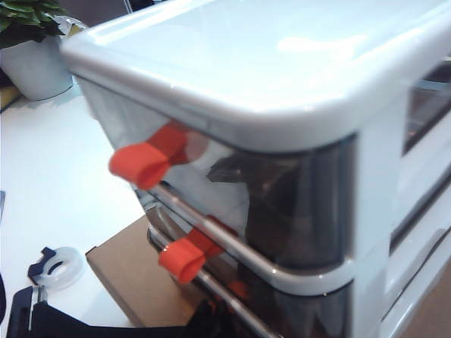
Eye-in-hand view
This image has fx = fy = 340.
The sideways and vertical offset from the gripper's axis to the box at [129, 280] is 7.4 centimetres left and 10.1 centimetres down.
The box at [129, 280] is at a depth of 23.8 centimetres.
